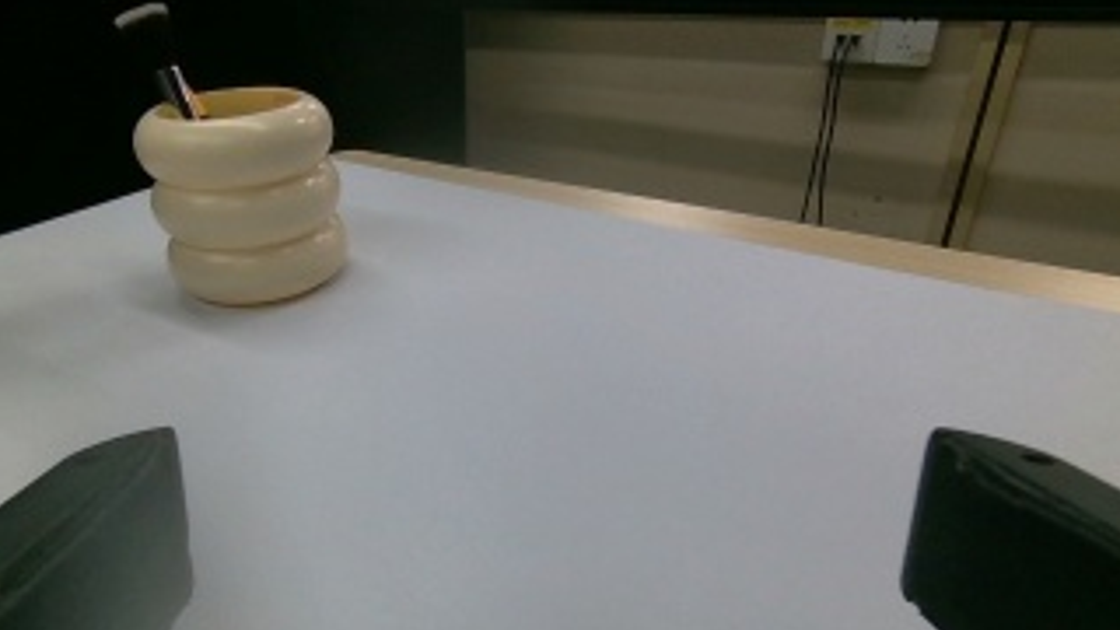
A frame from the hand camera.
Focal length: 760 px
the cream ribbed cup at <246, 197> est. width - 10cm
